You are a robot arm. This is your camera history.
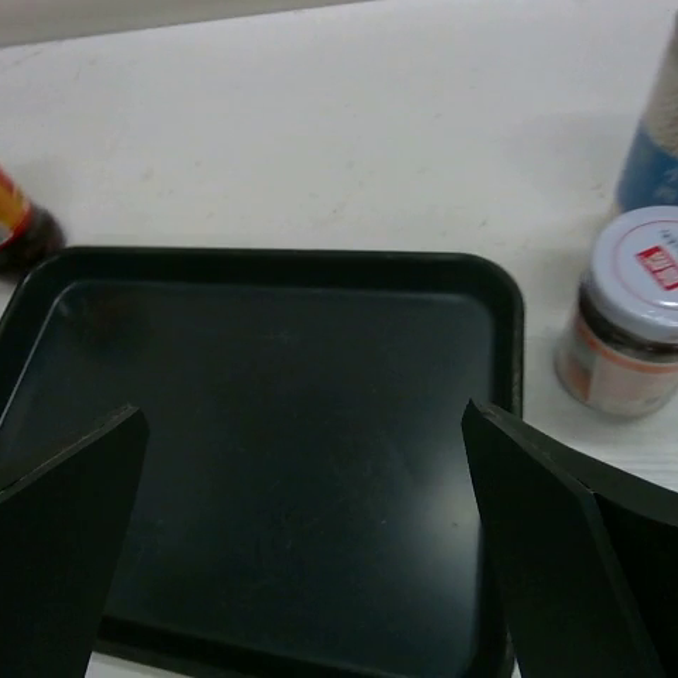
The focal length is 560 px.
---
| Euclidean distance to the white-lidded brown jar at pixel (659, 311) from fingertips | 6.0 inches |
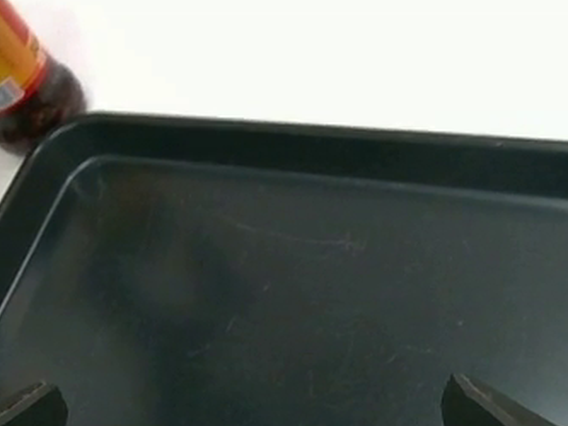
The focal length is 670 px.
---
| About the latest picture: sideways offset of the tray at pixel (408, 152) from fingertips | 2.7 inches to the right |
